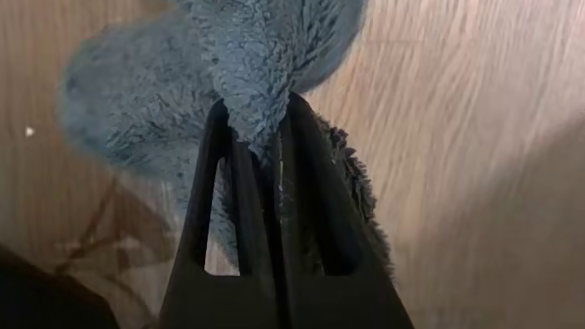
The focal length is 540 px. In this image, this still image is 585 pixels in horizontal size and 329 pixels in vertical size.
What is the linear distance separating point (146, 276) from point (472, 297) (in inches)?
14.60

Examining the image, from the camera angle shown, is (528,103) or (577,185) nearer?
(528,103)

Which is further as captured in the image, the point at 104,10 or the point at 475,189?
the point at 475,189

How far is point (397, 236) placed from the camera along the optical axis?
58.8 cm

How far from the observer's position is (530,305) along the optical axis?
2.210 feet

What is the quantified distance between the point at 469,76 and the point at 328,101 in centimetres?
12.9

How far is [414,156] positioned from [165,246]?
0.263m

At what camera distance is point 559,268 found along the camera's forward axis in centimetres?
64.9

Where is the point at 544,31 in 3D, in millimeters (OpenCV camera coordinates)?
(218, -118, 494)

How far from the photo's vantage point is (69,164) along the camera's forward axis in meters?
0.480

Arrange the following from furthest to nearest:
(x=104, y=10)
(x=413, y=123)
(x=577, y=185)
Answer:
(x=577, y=185) > (x=413, y=123) > (x=104, y=10)

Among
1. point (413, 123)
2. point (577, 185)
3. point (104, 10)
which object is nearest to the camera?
point (104, 10)

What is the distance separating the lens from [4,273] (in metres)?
0.507

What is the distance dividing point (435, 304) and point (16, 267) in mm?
467

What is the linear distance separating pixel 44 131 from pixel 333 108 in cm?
26.6

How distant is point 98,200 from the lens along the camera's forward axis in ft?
1.648

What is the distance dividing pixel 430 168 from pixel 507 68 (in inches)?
4.55

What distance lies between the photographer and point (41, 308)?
49.7cm

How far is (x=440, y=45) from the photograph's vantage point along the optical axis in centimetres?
48.2

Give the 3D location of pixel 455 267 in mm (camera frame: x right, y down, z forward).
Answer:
(174, 111, 624)

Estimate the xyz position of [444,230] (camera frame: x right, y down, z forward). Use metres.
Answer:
(0.155, 0.067, 0.593)

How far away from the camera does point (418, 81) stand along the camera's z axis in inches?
19.54
